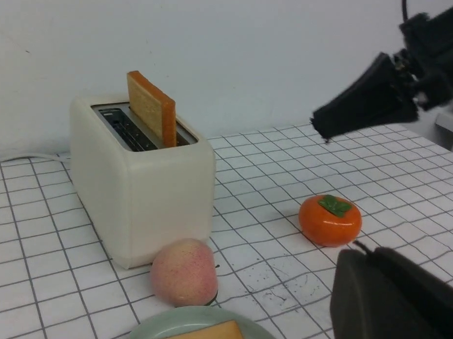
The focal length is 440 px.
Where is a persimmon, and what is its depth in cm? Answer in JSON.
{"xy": [329, 215], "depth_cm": 61.5}
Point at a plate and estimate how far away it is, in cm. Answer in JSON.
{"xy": [188, 318], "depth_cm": 48.3}
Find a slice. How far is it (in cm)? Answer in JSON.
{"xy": [151, 105], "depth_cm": 52.2}
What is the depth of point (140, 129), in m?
0.55
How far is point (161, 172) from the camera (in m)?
0.48
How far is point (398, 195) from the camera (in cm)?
79.2
